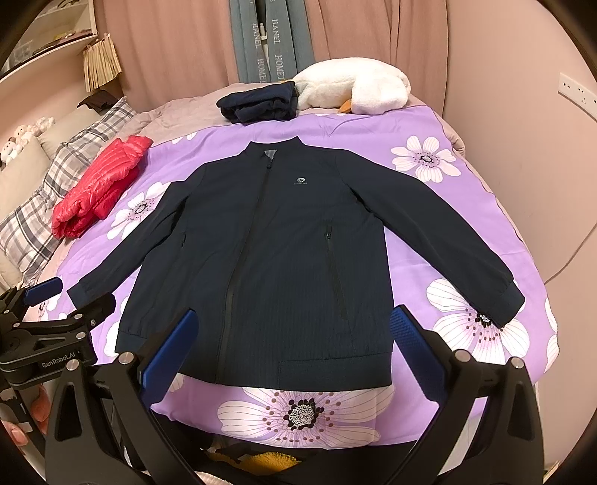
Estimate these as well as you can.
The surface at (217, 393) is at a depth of 10.5 inches.
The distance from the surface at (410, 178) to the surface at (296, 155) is 13.3 inches.
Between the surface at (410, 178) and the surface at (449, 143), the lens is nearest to the surface at (410, 178).
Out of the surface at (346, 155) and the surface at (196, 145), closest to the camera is the surface at (346, 155).
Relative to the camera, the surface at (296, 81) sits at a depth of 30.6 inches.
